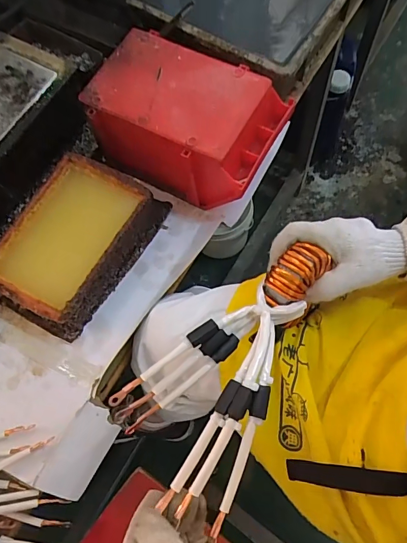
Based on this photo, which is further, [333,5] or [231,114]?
[333,5]

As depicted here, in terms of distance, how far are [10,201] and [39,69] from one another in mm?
182

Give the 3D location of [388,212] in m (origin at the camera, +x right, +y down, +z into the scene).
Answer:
(0.675, -0.211, 1.450)

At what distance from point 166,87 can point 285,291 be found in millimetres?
301

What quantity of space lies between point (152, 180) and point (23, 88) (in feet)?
0.670

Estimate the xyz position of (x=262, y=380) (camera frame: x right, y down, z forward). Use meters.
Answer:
(0.054, 0.099, 0.357)

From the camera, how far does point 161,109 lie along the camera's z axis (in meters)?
0.506

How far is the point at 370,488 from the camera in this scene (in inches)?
14.37

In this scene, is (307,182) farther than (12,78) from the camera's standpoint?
Yes

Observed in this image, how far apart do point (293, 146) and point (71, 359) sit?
108.1 cm

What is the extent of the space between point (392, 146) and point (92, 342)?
58.05 inches

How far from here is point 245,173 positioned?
519 millimetres

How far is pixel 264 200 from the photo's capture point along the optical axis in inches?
58.46

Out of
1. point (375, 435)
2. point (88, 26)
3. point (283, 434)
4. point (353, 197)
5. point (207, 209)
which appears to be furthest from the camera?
point (353, 197)

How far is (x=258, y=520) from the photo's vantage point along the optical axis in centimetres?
87.7

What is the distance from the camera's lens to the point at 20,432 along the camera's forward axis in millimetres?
479

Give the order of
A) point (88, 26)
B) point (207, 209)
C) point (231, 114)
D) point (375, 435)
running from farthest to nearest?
point (88, 26) > point (207, 209) > point (231, 114) > point (375, 435)

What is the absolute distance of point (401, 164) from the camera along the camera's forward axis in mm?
1516

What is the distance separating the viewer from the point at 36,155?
59.0 centimetres

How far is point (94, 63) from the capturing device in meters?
0.608

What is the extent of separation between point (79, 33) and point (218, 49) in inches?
9.40

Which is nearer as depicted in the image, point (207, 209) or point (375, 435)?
point (375, 435)

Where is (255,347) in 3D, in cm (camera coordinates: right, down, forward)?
(4.9, 7.1, 37.0)
